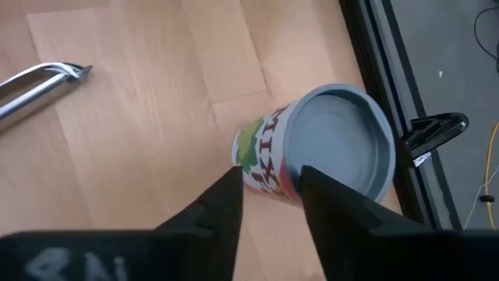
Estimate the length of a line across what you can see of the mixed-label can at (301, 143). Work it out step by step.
True span ≈ 9.9 cm
Edges: (231, 146), (394, 141)
Apparent span = sqrt((394 - 231)^2 + (146 - 141)^2) = 163 px
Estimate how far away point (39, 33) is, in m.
0.151
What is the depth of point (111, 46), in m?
0.164
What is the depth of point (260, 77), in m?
0.197
